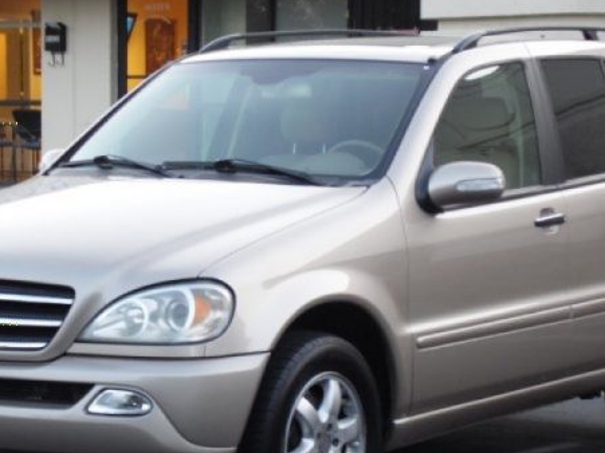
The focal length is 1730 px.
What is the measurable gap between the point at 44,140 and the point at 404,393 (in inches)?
632

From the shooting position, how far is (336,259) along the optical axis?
620 cm

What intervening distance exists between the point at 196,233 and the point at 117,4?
15991 millimetres

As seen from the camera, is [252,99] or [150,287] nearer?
[150,287]

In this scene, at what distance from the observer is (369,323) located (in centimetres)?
643

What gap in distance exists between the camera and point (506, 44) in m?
7.55

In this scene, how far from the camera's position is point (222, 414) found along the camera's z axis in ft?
18.6

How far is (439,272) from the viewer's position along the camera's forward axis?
6.68m

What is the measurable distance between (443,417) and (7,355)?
6.23ft

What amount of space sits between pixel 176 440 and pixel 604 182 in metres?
2.89

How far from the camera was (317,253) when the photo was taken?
6118 millimetres

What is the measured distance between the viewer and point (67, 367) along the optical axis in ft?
18.6

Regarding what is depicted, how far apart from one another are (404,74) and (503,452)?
2096mm

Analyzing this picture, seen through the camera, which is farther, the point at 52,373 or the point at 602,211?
the point at 602,211

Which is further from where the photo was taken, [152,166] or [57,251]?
[152,166]

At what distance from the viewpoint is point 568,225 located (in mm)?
7386

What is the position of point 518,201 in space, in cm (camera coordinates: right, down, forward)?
(90, -10, 718)

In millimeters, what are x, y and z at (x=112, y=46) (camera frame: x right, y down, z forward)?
(-2383, -2257, 21627)

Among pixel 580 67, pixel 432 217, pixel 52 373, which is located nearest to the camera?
pixel 52 373

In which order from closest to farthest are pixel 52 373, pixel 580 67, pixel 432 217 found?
pixel 52 373 < pixel 432 217 < pixel 580 67

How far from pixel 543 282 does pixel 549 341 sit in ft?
0.83

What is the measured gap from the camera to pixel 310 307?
238 inches

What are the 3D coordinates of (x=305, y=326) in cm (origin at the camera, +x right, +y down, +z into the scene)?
(1, 36, 618)
